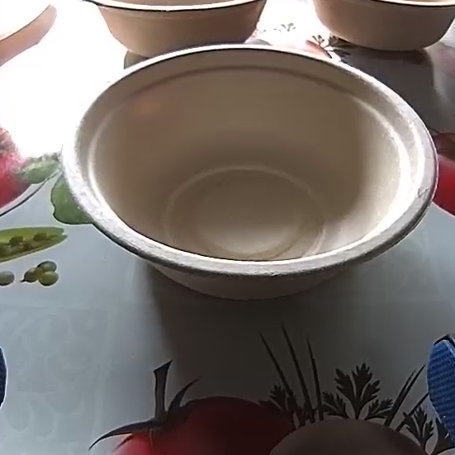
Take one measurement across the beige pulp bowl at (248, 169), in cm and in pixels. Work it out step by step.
Physical span ~ 12.2 cm
Edges: (63, 172), (434, 172)
Span in pixels = 434 - 63 = 371 px
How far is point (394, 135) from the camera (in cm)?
18.7
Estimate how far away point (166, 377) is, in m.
0.16
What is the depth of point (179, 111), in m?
0.22
